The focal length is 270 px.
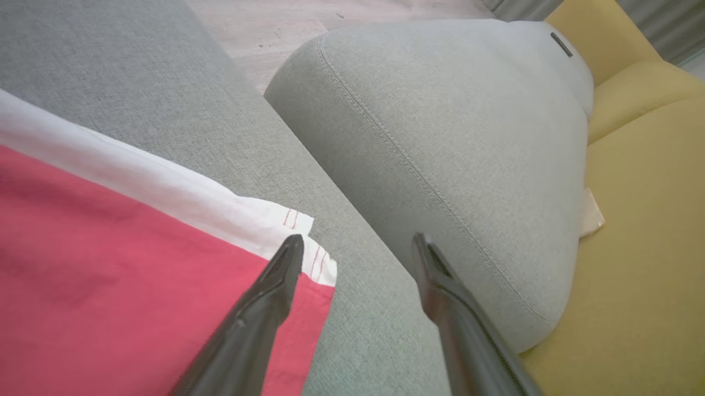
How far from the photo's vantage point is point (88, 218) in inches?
4.60

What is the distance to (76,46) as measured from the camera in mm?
149

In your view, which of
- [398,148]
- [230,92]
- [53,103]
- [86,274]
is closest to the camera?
[86,274]

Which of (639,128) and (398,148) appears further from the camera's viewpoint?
(639,128)

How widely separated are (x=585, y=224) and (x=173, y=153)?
0.715 metres

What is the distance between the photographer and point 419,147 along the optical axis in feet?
1.140

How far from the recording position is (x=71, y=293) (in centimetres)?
10.1

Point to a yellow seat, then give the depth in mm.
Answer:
[644,248], 422 mm

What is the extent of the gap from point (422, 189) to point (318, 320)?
0.242m

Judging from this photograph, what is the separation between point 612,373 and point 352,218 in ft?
1.223

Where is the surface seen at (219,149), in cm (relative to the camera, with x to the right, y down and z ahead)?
(-8.5, -4.5, 17.2)

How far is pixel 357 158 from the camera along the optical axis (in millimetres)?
359

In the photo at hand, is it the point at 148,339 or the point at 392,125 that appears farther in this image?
the point at 392,125

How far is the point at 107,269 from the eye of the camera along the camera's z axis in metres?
0.110

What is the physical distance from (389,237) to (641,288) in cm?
36.7

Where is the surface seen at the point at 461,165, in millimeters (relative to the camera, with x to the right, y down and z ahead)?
(144, -73, 359)

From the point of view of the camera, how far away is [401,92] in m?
0.360

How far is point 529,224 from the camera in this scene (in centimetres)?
38.3
